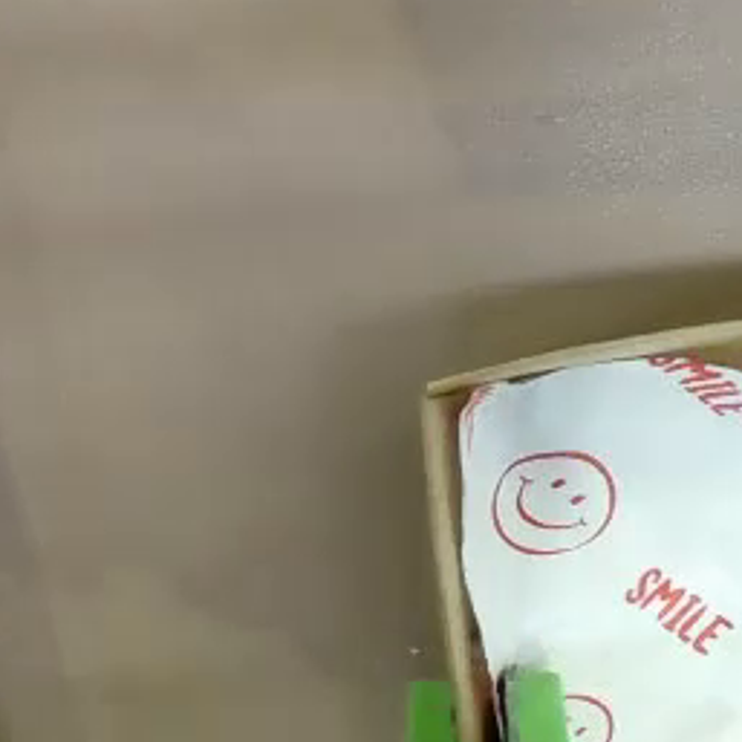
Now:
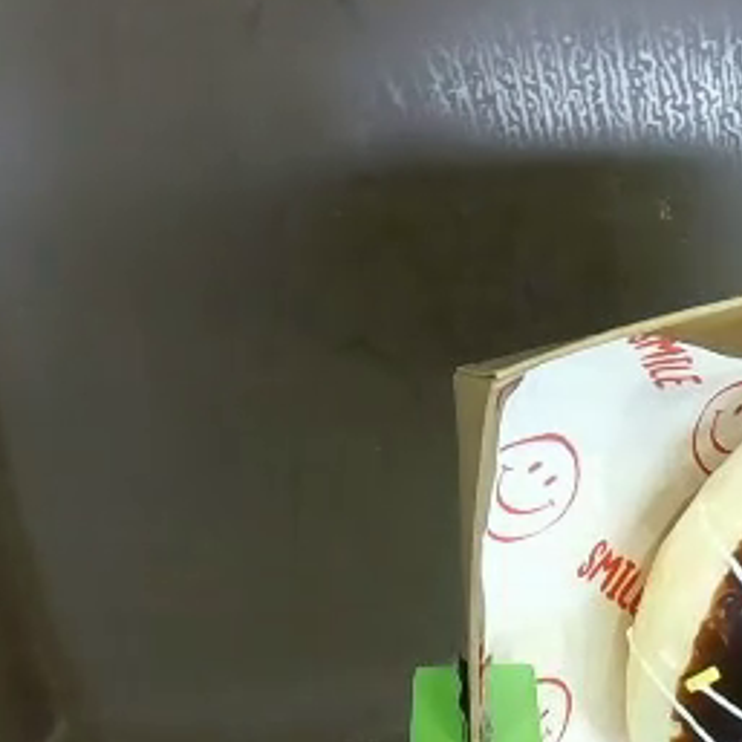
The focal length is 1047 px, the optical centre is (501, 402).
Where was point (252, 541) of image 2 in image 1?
out of view
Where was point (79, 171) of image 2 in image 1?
out of view
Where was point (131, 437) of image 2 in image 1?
out of view
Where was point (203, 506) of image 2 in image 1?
out of view
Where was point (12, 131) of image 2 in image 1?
out of view
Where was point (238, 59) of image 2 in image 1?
out of view
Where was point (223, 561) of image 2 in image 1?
out of view
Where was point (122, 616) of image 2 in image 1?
out of view
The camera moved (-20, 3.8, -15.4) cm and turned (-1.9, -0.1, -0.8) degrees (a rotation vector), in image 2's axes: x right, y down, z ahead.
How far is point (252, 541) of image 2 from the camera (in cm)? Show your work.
Match in image 1: out of view, so can't triangulate
Depth ~ 30.5 cm
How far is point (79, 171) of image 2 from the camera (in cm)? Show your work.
Match in image 1: out of view, so can't triangulate
Depth ~ 26.6 cm
